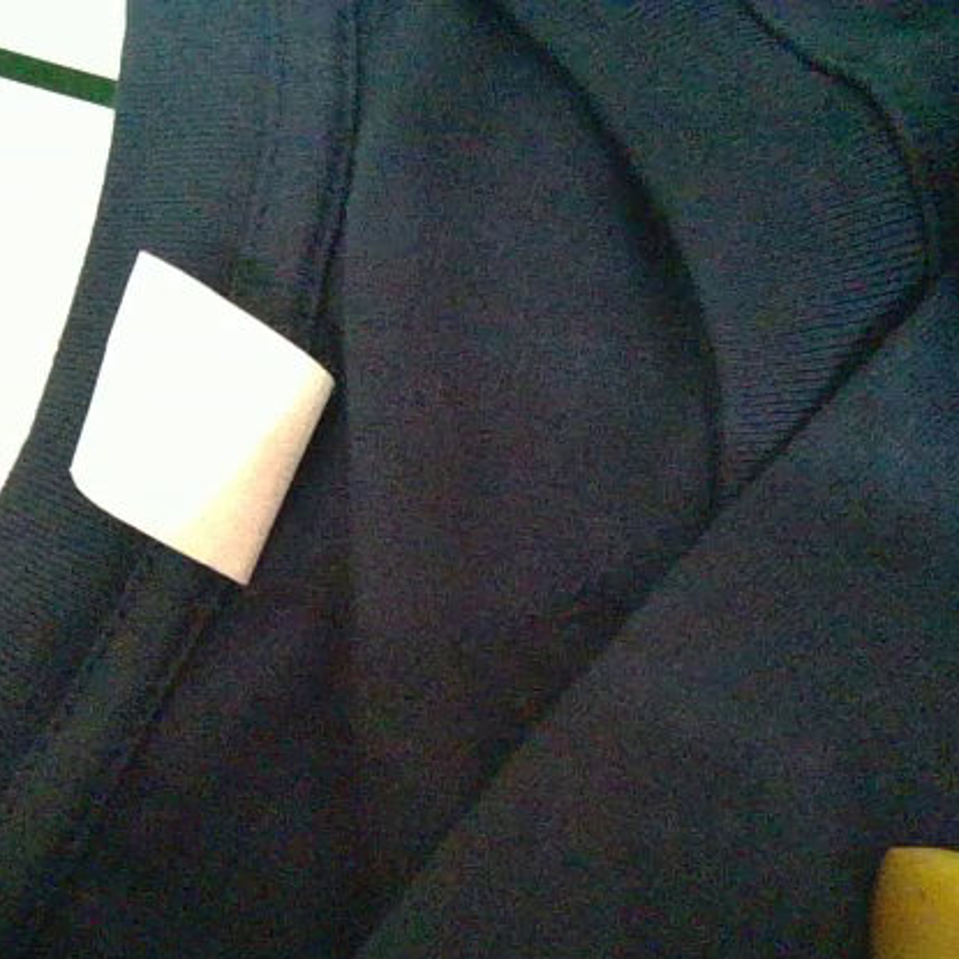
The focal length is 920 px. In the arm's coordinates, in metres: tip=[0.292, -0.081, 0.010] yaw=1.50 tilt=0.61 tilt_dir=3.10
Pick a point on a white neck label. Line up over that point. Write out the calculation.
White neck label: at (202, 417)
Where the gripper would land: (413, 892)
Error right in the image ≈ -0.022 m
Error up in the image ≈ 0.049 m
Image right, in the arm's axes = (cos(yaw), sin(yaw)) = (cos(1.50), sin(1.50)) = (0.071, 0.997)
Image up, in the arm's axes = (-sin(yaw), cos(yaw)) = (-0.997, 0.071)
Move = error right * image right + error up * image up = -0.022 * (0.071, 0.997) + 0.049 * (-0.997, 0.071) = (-0.050, -0.018) m
New position = tip + move = (0.292, -0.081) + (-0.050, -0.018) = (0.242, -0.099) m
Length of the move = sqrt((-0.050)^2 + (-0.018)^2) = 0.053 m
Lined up before the move (within 0.02 m)? 0.053 >= 0.02, so no
